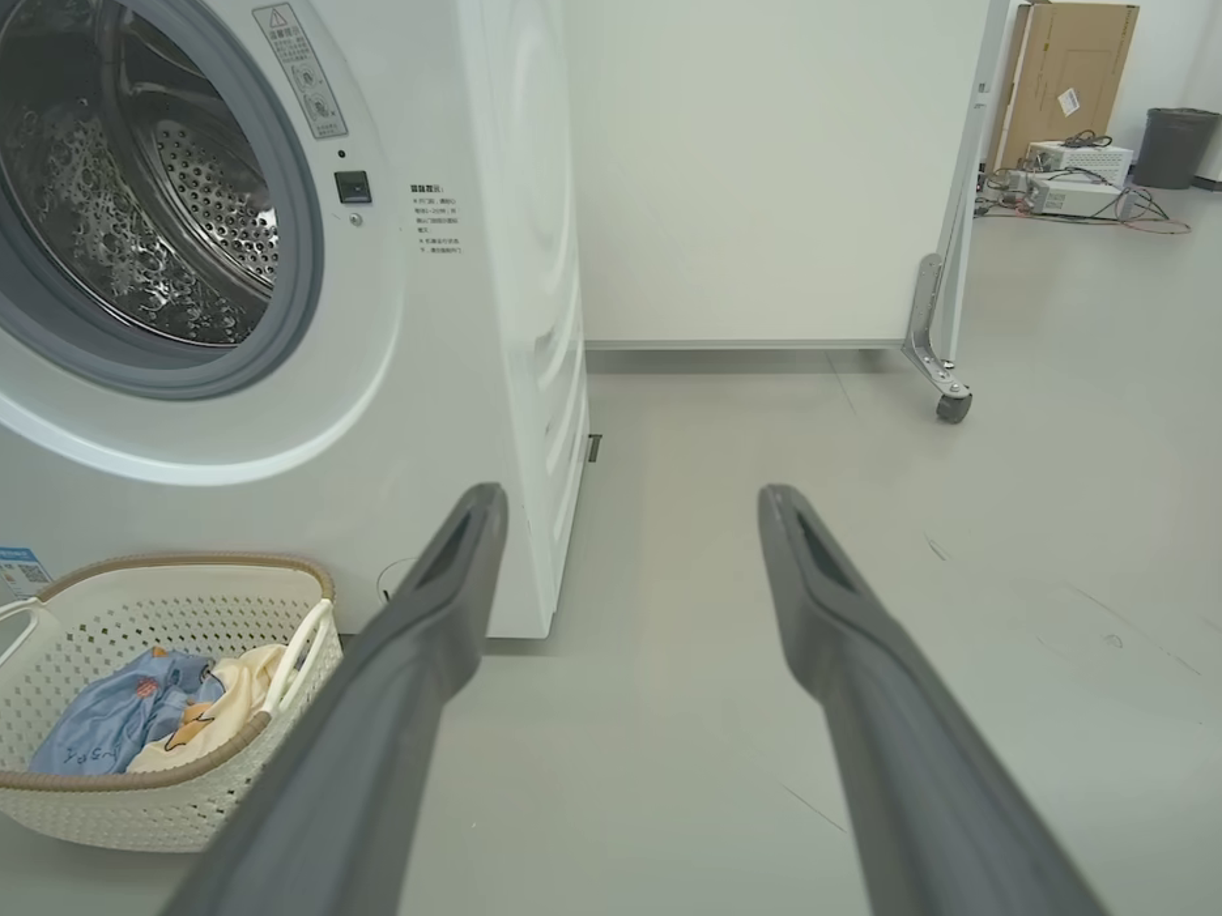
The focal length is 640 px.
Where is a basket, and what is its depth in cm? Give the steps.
Pixel: (209, 604)
Opposite edges: (126, 558), (126, 848)
Apparent span = 848 - 558 = 290 px
Real span ≈ 25.4 cm
Depth = focal length · real span / apparent span = 640 · 25.4 / 290 = 56.1 cm
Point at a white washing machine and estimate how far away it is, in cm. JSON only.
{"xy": [216, 175], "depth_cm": 69.9}
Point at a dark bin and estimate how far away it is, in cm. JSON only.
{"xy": [1179, 127], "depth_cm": 233.2}
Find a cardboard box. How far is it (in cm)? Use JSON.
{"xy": [1069, 45], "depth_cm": 241.4}
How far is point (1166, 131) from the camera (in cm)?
236.3
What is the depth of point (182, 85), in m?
0.645
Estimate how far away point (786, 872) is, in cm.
48.7
